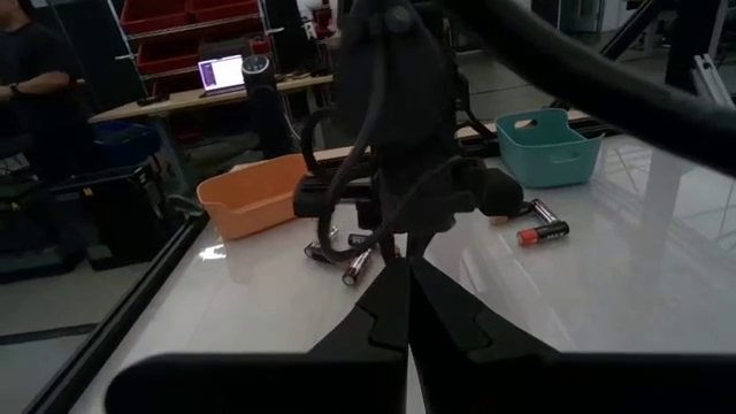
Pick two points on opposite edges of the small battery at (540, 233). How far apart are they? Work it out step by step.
Actual span: about 5.3 cm
Edges: (518, 240), (569, 226)
Apparent span = sqrt((569 - 518)^2 + (240 - 226)^2) = 53 px
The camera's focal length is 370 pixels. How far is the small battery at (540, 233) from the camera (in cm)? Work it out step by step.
Depth = focal length * actual span / apparent span = 370 * 5.3 / 53 = 37.0 cm
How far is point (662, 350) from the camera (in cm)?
24.5
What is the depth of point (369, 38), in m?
0.191
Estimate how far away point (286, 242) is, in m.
0.456
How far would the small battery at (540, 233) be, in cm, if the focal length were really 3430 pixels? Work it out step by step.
Depth = focal length * actual span / apparent span = 3430 * 5.3 / 53 = 343.0 cm
